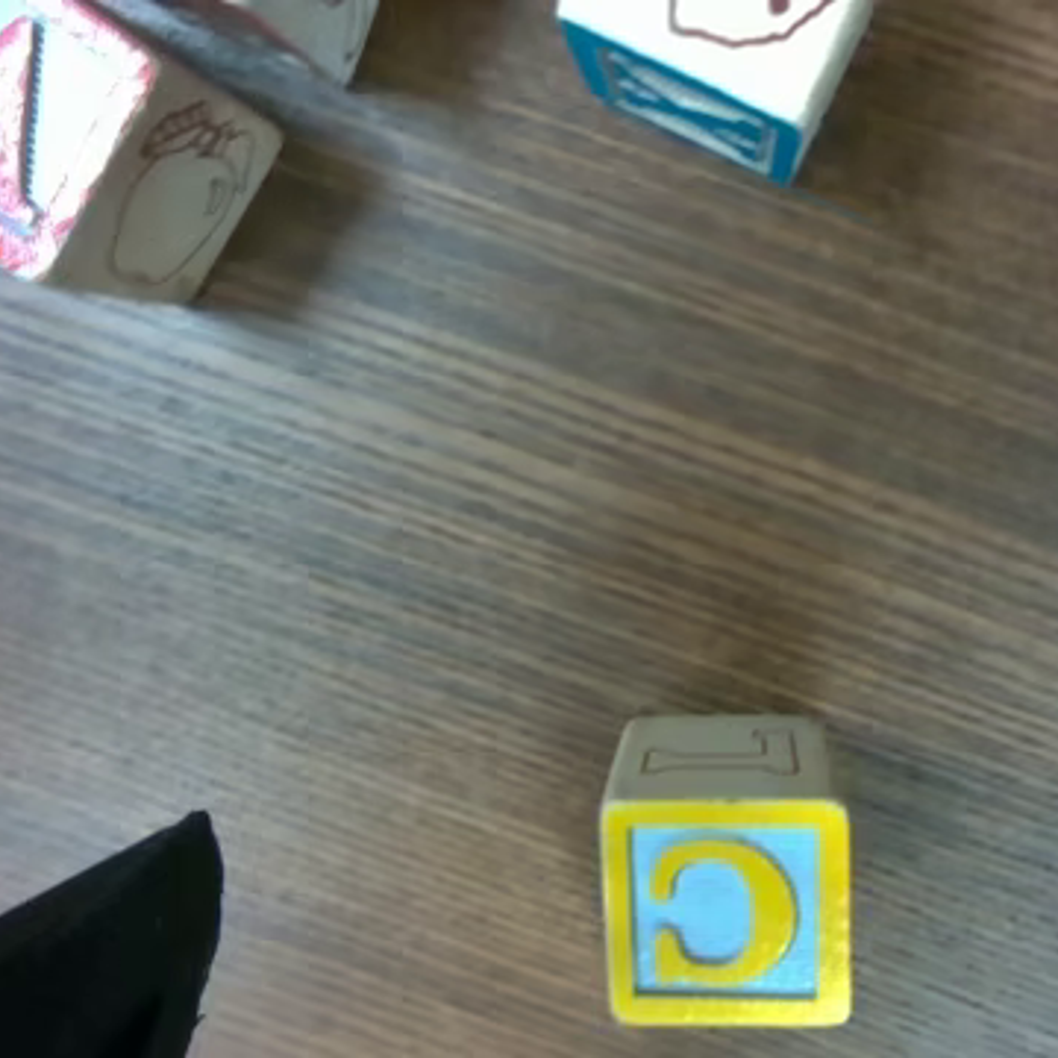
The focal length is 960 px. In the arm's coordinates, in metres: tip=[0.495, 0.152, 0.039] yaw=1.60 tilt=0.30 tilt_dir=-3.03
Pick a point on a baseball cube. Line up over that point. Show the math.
Baseball cube: pixel (721, 812)
Spot straight below the gripper: (678, 803)
Gap right in the image ≈ 0.005 m
Gap up in the image ≈ 0.000 m
Image right, in the arm's axes = (cos(yaw), sin(yaw)) = (cos(1.60), sin(1.60)) = (-0.029, 1.000)
Image up, in the arm's axes = (-sin(yaw), cos(yaw)) = (-1.000, -0.029)
Move = gap right × image right + gap up × image up = 0.005 × (-0.029, 1.000) + 0.000 × (-1.000, -0.029) = (0.000, 0.005) m
Goal = tip + move = (0.495, 0.152) + (0.000, 0.005) = (0.495, 0.157) m
Distance to move = √(0.000² + 0.005²) = 0.005 m
Lined up to begin with (within 0.02 m)? 0.005 < 0.02, so yes
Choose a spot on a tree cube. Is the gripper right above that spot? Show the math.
Tree cube: pixel (721, 69)
Spot straight below the gripper: (678, 803)
Gap right in the image ≈ 0.003 m
Gap up in the image ≈ 0.082 m
Image right, in the arm's axes = (cos(yaw), sin(yaw)) = (cos(1.60), sin(1.60)) = (-0.029, 1.000)
Image up, in the arm's axes = (-sin(yaw), cos(yaw)) = (-1.000, -0.029)
Move = gap right × image right + gap up × image up = 0.003 × (-0.029, 1.000) + 0.082 × (-1.000, -0.029) = (-0.082, 0.001) m
Goal = tip + move = (0.495, 0.152) + (-0.082, 0.001) = (0.413, 0.153) m
Distance to move = √((-0.082)² + 0.001²) = 0.082 m
Lined up (within 0.02 m)? 0.082 ≥ 0.02, so no
